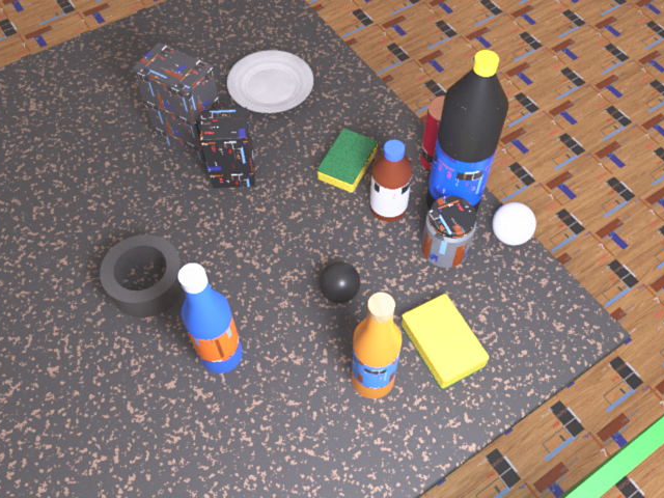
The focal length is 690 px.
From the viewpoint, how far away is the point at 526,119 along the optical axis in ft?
6.99

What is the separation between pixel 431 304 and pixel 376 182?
0.20 meters

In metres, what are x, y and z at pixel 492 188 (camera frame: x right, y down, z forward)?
(0.468, -0.177, 1.995)

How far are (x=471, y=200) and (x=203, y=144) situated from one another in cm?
41.8

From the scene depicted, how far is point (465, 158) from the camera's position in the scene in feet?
3.18

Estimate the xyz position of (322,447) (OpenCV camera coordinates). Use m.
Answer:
(-0.013, 0.266, 0.924)

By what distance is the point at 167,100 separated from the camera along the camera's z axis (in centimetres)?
108.2

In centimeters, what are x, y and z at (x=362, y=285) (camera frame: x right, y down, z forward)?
(4.7, 5.6, 105.1)

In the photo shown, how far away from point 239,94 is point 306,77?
127 millimetres

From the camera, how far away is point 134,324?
1.02 meters

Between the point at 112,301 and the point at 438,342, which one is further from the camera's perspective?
the point at 112,301

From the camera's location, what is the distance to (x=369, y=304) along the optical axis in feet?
2.55

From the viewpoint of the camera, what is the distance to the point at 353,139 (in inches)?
45.94

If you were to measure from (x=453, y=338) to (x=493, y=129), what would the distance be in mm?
294

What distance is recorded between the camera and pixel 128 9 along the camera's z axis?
2401 millimetres

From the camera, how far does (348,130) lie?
3.864 feet

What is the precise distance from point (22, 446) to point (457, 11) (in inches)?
79.04

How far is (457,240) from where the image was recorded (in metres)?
1.00

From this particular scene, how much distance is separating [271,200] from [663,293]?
1.21 meters
